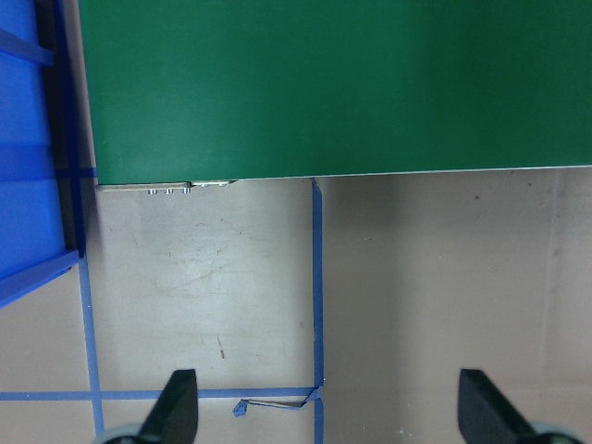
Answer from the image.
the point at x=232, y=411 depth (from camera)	465 mm
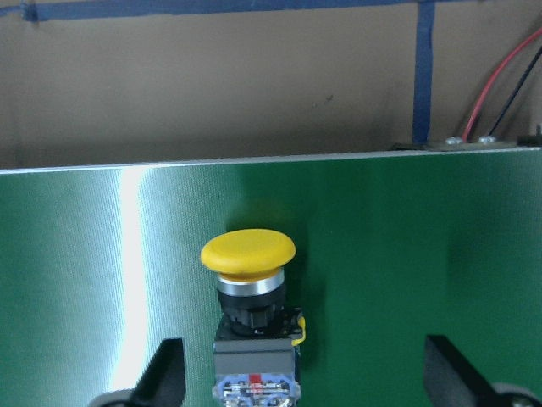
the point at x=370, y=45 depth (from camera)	233 mm
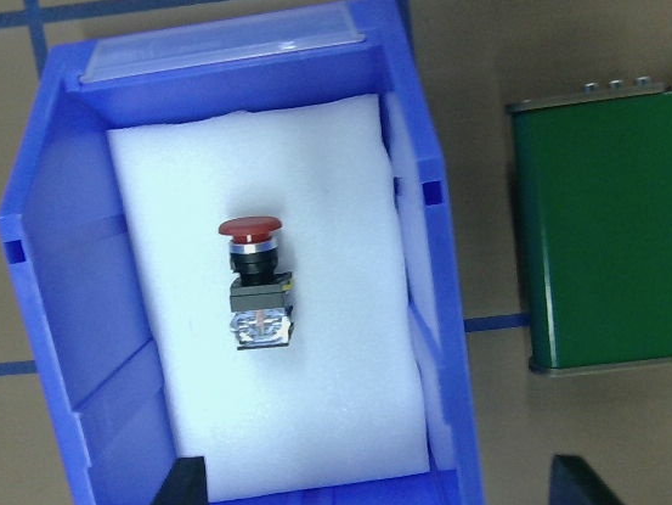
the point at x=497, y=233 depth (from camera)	383 mm
